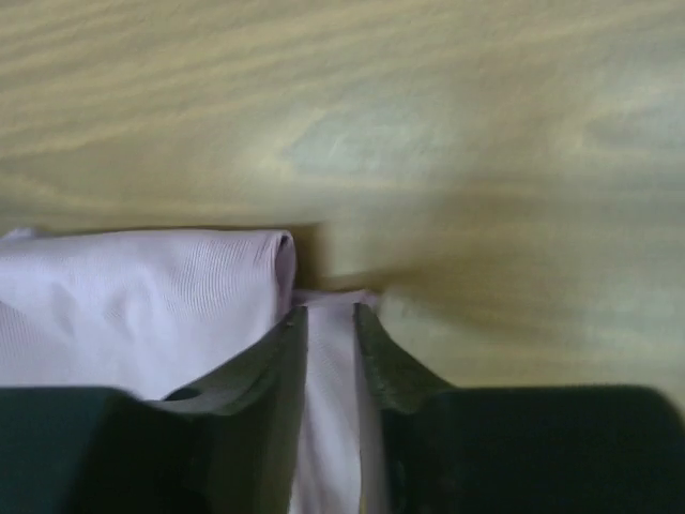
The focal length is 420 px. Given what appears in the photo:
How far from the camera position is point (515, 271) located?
0.154m

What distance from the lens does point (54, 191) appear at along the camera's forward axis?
0.736 ft

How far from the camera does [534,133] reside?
0.140m

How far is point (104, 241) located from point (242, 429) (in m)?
0.158

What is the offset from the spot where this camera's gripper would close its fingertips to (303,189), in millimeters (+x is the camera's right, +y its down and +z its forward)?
(-12, -48, 25)

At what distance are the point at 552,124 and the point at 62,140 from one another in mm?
225

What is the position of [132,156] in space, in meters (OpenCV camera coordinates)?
(-0.101, -0.049, 0.200)

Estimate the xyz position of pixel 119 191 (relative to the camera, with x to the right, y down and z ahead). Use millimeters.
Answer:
(-112, -34, 209)

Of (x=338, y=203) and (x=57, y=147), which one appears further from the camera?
(x=57, y=147)

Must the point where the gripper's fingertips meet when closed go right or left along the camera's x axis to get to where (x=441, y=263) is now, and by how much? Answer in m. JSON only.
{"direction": "right", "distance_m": 0.042}

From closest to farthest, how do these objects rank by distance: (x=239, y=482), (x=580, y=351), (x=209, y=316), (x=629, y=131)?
(x=239, y=482) → (x=629, y=131) → (x=580, y=351) → (x=209, y=316)

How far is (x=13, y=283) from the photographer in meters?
0.204

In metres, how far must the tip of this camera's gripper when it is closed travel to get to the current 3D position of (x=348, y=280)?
0.031

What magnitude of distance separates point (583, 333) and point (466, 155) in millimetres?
77

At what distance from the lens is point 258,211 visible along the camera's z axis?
184 mm

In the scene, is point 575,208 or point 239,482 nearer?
point 239,482

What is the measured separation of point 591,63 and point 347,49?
0.080 m

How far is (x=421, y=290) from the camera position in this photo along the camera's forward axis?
168mm

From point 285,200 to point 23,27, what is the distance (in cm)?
15.8

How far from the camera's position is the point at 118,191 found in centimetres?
20.9

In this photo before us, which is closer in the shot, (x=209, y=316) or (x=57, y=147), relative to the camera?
(x=209, y=316)

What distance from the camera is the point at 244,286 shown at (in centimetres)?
16.7

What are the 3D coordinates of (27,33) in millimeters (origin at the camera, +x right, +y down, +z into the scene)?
(-153, -109, 202)

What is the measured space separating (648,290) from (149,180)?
0.209 m

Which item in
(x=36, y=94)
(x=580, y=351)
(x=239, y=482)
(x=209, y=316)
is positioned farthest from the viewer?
(x=36, y=94)

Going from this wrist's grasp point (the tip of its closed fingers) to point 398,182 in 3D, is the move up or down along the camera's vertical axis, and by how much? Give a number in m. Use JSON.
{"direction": "up", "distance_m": 0.048}

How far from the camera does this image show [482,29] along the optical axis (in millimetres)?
137
